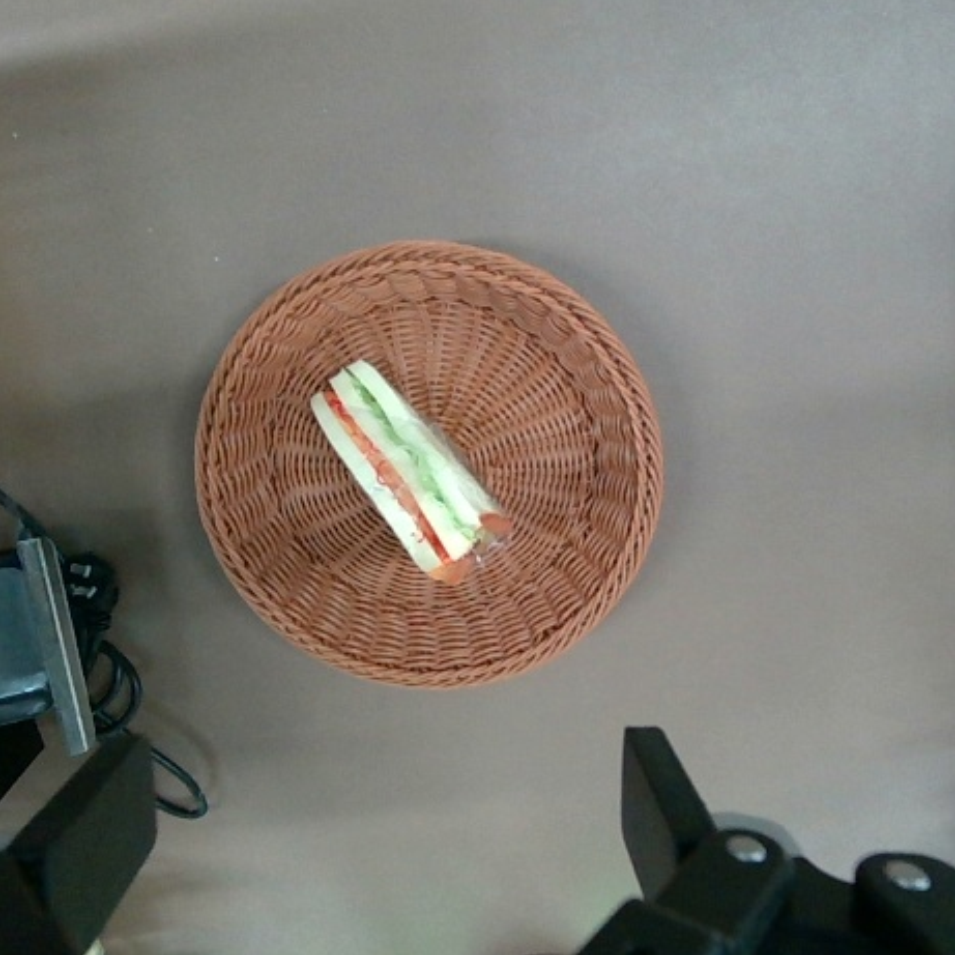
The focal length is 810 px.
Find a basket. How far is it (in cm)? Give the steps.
Location: (255, 545)
Edge pixels: (195, 464), (661, 464)
Size in the image = 661 - 195 = 466 px
Physical size ≈ 28.9 cm
Depth = focal length × physical size / size in the image = 810 × 28.9 / 466 = 50.2 cm
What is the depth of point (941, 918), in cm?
9.0
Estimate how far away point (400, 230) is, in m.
0.512
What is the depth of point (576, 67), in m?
0.487
